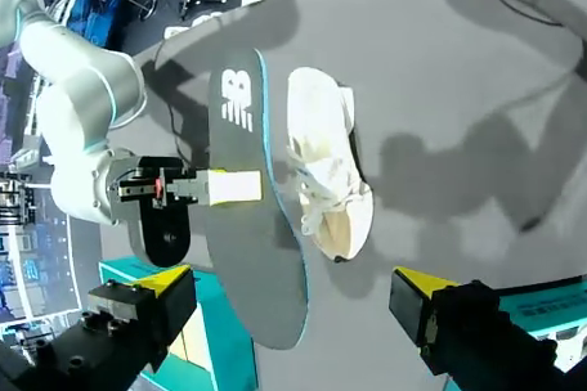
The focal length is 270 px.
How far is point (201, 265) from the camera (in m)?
0.548
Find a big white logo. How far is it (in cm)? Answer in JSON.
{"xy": [234, 81], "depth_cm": 21.8}
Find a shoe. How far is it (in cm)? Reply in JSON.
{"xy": [335, 197], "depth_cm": 35.1}
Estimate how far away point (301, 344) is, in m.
0.455
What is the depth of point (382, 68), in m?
0.428
